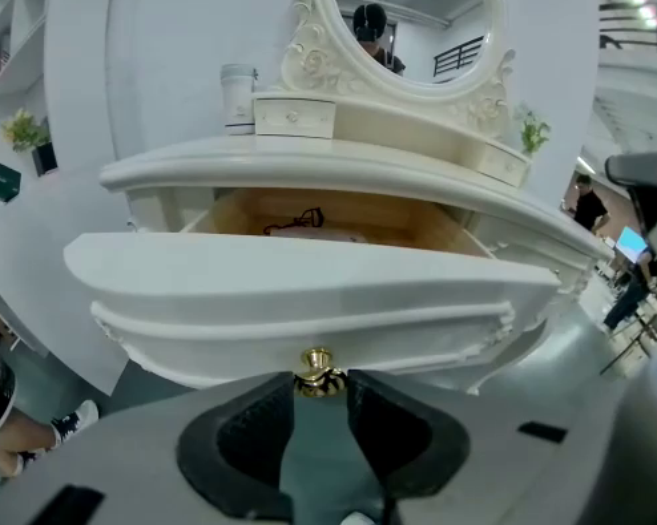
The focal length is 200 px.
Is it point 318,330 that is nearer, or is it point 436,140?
point 318,330

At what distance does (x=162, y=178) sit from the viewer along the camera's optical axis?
161mm

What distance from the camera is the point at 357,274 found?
0.11 metres

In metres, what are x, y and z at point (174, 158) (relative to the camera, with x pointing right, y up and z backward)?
(-0.149, 0.104, -0.154)

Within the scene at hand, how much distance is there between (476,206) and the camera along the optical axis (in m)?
0.20

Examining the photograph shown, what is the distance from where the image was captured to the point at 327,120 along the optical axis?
0.39 m

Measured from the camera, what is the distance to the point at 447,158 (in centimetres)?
51.0

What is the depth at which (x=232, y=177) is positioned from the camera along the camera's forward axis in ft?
0.53

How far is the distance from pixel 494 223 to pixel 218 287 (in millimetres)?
309

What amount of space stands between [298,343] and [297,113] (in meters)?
0.45

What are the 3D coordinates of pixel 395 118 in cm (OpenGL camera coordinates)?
(16.1, 33.8, -40.7)

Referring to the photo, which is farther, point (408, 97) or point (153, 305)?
point (408, 97)

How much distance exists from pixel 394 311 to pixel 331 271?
0.04 meters

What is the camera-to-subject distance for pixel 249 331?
105 millimetres

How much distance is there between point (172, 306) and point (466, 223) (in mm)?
311

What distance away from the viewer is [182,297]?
9.4cm

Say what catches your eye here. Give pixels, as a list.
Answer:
- brass knob (318, 370)
